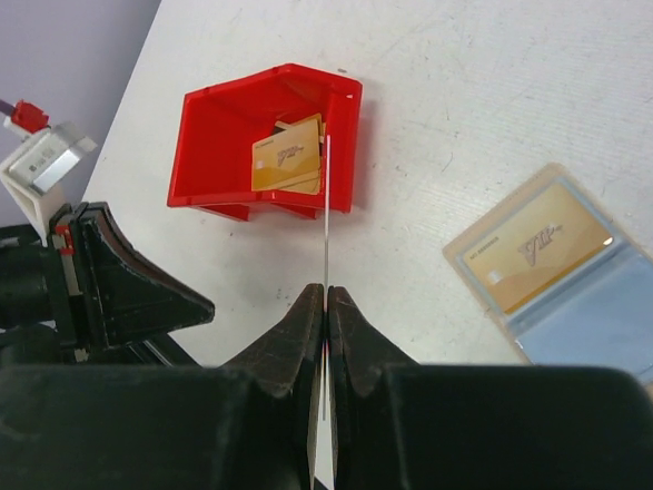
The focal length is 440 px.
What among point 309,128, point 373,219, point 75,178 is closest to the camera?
point 373,219

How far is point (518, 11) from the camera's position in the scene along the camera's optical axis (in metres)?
0.34

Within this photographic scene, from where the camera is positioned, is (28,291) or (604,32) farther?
(604,32)

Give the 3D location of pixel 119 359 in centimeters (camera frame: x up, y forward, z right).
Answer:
(-14.1, 54.2, -25.5)

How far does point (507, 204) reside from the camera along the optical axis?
322mm

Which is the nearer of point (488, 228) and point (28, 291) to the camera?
point (28, 291)

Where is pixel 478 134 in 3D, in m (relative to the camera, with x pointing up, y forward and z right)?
(0.089, 0.346, 0.122)

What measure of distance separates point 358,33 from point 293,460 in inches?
17.43

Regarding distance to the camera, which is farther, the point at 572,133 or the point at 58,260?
the point at 572,133

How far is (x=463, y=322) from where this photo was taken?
1.079ft

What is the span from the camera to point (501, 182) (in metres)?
0.33

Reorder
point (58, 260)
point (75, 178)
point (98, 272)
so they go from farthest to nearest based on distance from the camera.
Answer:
point (75, 178), point (98, 272), point (58, 260)

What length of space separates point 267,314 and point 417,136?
0.22 m

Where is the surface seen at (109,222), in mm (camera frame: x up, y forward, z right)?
(17, 320, -158)

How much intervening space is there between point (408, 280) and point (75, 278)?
24.4cm

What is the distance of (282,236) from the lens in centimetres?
44.3

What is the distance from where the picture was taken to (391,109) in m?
0.40

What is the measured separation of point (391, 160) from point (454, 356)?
17.4 centimetres

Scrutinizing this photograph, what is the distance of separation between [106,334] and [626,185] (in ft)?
1.22

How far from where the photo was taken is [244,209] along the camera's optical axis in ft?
1.52

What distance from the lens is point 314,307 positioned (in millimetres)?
119

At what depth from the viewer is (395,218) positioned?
1.232ft

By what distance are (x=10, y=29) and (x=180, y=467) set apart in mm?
761
